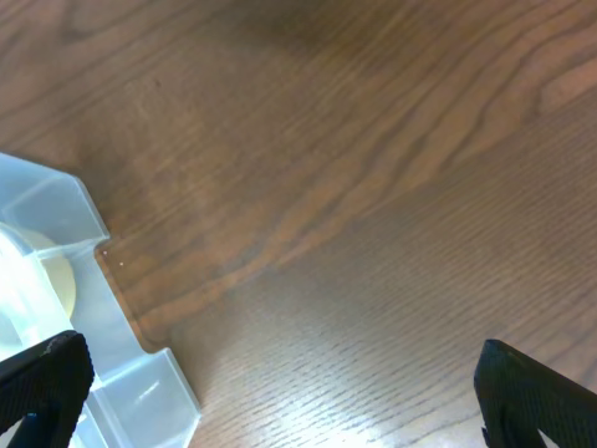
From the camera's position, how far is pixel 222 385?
0.322 metres

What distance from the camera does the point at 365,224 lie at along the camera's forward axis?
306 millimetres

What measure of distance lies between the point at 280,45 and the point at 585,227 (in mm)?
256

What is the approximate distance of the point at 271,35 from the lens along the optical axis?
31.0 cm

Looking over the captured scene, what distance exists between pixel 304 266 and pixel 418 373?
0.380ft

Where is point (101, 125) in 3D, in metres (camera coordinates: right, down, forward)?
(-0.165, -0.083, 0.328)

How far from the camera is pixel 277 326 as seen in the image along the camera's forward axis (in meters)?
0.316

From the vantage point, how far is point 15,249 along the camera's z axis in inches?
8.29

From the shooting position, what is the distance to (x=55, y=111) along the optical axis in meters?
0.332

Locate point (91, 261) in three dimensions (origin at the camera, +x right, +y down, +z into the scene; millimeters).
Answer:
(-174, 32, 329)

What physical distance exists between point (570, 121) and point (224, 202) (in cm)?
25.5

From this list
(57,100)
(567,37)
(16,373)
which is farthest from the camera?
(57,100)

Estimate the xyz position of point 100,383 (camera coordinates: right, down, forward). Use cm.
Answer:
(-16.6, 13.4, 32.8)

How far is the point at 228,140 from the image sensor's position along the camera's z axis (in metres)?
0.316

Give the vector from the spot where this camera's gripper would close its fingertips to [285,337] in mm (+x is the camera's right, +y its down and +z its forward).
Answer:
(-5, 54, 220)

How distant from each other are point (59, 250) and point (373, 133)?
252 millimetres

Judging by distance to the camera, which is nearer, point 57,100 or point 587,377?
point 587,377

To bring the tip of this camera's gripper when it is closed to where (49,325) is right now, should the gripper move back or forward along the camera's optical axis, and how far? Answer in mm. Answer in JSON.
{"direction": "forward", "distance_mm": 112}

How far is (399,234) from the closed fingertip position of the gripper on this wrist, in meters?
0.225

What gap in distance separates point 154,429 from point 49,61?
0.324 metres

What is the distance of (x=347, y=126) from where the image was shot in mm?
306

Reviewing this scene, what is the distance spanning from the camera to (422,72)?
0.980ft

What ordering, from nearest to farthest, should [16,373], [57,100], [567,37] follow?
[16,373], [567,37], [57,100]

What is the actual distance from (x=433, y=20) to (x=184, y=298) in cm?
28.4

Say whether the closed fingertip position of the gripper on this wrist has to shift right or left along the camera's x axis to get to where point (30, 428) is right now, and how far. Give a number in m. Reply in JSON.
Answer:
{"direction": "left", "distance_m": 0.050}

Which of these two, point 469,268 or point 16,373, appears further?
point 469,268

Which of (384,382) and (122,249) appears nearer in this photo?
(384,382)
